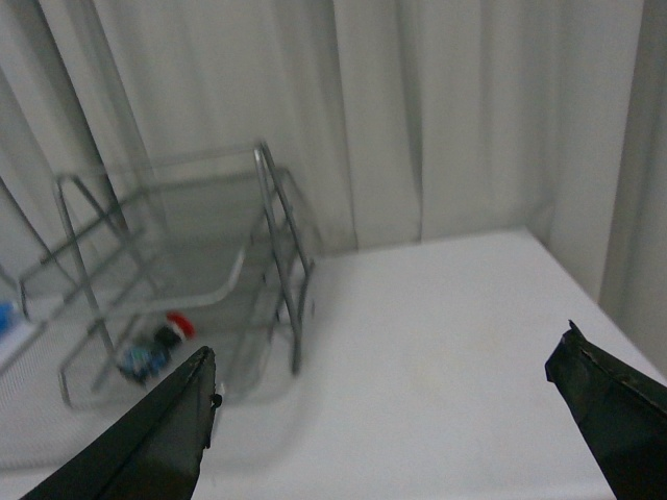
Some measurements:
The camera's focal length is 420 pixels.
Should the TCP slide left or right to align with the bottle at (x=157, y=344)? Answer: left
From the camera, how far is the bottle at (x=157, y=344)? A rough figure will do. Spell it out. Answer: forty-three centimetres
